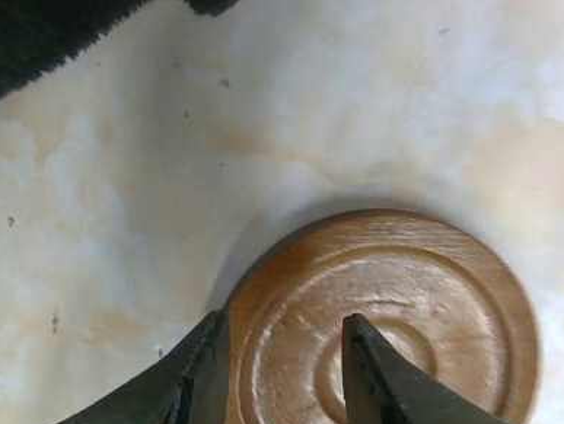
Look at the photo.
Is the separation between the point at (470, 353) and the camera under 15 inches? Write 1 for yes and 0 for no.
1
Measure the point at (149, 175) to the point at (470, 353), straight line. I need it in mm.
Approximately 117 millimetres
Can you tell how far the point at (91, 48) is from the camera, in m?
Approximately 0.167 metres
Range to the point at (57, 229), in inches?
Approximately 6.8 inches
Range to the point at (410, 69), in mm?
Approximately 177 millimetres
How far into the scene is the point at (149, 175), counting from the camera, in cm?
Approximately 17.4 centimetres
